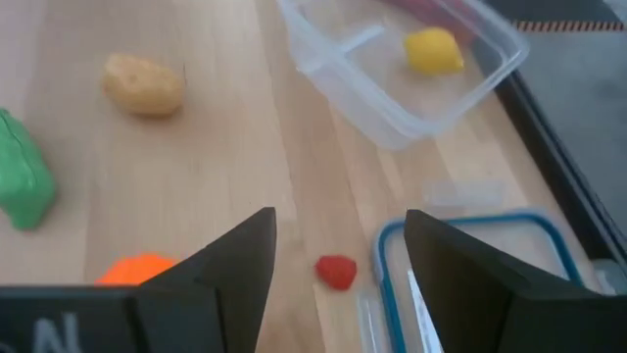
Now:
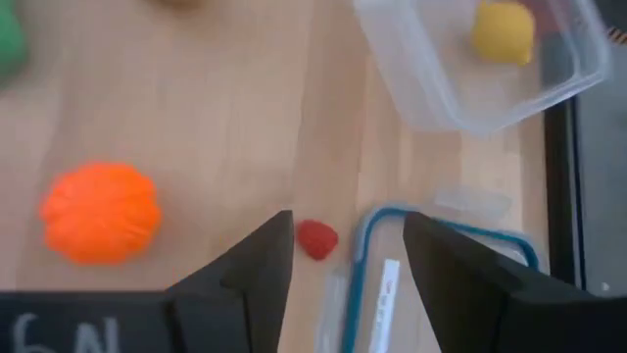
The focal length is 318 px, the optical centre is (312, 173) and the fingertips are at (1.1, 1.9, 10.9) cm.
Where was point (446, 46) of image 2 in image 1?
[391, 77]
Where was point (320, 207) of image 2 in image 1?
[332, 242]
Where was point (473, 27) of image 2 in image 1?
[407, 55]
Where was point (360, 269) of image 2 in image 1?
[386, 286]
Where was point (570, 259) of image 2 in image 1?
[592, 225]
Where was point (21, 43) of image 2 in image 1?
[54, 181]
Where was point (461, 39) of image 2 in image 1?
[402, 66]
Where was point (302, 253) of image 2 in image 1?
[327, 288]
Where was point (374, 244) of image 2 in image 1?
[391, 260]
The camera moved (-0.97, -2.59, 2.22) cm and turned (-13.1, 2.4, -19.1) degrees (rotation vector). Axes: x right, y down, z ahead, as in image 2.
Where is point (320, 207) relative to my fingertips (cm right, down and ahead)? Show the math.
Match in image 1: (332, 242)
Lens distortion: small
Without the rotation = (332, 242) rotated by (13.1, -2.4, 19.1) degrees = (307, 170)
Disparity in y = 170 - 207 = -37 px
Pixels from centre = 170 - 173 = -3 px
Depth = (focal length · move down - pixels from centre · move ahead) / disparity = (318 · (-2.59) - (-3) · 2.22) / (-37) = (-823.62 - (-6.66)) / (-37) = -816.96 / (-37) = 22.1 cm
Right of the camera = (x - centre x) · depth / focal length = (320 - 312) · 22.1 / 318 = 0.6 cm
Down from the camera = (y - centre y) · depth / focal length = (207 - 173) · 22.1 / 318 = 2.4 cm
From the fingertips = (right, down, depth) - fingertips = (0.6, 2.4, 22.1) - (1.1, 1.9, 10.9) = (-0.5, 0.5, 11.2) cm
Is that point where the fingertips would close? no
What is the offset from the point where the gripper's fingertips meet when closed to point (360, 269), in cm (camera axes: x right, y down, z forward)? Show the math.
Match in image 1: (386, 286)
Lens distortion: small
Without the rotation = (386, 286) rotated by (13.1, -2.4, 19.1) degrees = (342, 224)
Disparity in y = 224 - 269 = -45 px
Pixels from centre = 224 - 173 = 51 px
Depth = (focal length · move down - pixels from centre · move ahead) / disparity = (318 · (-2.59) - 51 · 2.22) / (-45) = (-823.62 - 113.22) / (-45) = -936.84 / (-45) = 20.8 cm
Right of the camera = (x - centre x) · depth / focal length = (360 - 312) · 20.8 / 318 = 3.1 cm
Down from the camera = (y - centre y) · depth / focal length = (269 - 173) · 20.8 / 318 = 6.3 cm
From the fingertips = (right, down, depth) - fingertips = (3.1, 6.3, 20.8) - (1.1, 1.9, 10.9) = (2.0, 4.4, 9.9) cm
Is that point where the fingertips would close? no
